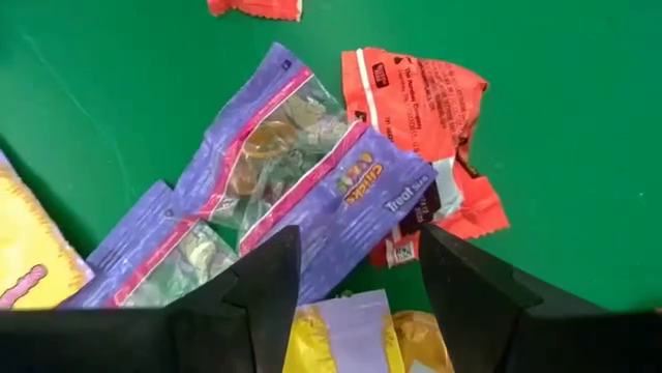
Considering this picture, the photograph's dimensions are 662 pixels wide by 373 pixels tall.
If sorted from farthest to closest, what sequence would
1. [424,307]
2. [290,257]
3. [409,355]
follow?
1. [424,307]
2. [409,355]
3. [290,257]

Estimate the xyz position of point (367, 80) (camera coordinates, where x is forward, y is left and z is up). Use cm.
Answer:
(12.5, -1.4, 4.0)

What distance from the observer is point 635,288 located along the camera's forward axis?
126 mm

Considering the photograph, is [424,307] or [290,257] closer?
[290,257]

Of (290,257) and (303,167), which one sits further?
(303,167)

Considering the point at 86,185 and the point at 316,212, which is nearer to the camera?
the point at 316,212

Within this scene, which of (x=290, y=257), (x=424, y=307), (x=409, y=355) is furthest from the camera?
(x=424, y=307)

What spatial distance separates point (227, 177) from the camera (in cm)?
12.5

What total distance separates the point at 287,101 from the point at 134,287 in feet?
0.31

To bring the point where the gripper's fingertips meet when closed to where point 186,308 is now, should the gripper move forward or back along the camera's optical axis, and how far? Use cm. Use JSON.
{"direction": "back", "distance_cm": 5.3}

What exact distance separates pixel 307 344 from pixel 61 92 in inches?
5.58

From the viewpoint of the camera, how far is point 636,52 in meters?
0.13

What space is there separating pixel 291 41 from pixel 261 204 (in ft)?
0.22

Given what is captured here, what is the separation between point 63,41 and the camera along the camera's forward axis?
0.459 ft

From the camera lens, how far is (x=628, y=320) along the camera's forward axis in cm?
3.9

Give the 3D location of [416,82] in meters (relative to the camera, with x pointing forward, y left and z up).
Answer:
(0.118, -0.030, 0.037)

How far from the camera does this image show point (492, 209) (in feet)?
0.41

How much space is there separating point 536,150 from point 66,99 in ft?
0.63

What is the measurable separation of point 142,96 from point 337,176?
0.09m

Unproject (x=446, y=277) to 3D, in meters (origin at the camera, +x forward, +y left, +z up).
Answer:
(0.085, -0.029, -0.023)

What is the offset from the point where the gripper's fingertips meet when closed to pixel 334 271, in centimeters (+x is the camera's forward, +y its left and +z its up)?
(0.3, 0.9, -1.0)

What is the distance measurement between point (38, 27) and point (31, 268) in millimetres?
100

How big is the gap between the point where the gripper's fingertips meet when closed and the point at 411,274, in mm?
33

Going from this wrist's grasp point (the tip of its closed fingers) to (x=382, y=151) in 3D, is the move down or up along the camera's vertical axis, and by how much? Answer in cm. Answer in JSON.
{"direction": "up", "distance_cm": 3.1}

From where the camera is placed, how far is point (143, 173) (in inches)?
5.37

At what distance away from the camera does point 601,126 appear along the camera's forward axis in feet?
0.42

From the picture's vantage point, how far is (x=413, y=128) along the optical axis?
11.5 cm
